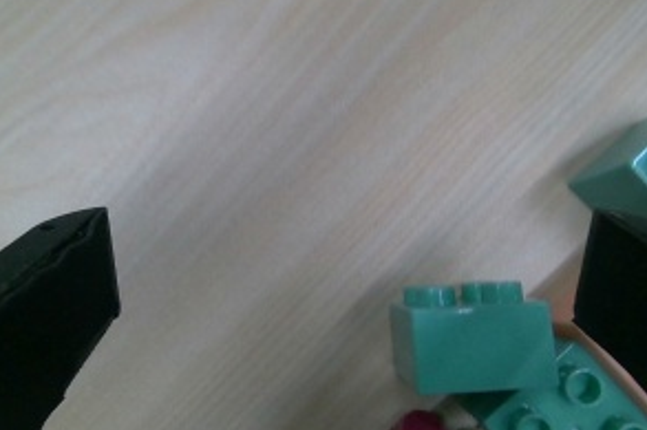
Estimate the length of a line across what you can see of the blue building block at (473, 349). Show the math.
Real size ≈ 2.4 cm
Edge pixels: (469, 285), (476, 391)
Size in the image = √((476 − 469)² + (391 − 285)²) = 106 px
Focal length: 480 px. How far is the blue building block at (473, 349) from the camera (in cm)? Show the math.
Depth = focal length × real size / size in the image = 480 × 2.4 / 106 = 10.9 cm
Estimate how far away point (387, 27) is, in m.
0.154
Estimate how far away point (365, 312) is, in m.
0.140
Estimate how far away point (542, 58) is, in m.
0.151
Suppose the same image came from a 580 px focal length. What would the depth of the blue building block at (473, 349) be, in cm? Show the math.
Depth = focal length × real size / size in the image = 580 × 2.4 / 106 = 13.1 cm
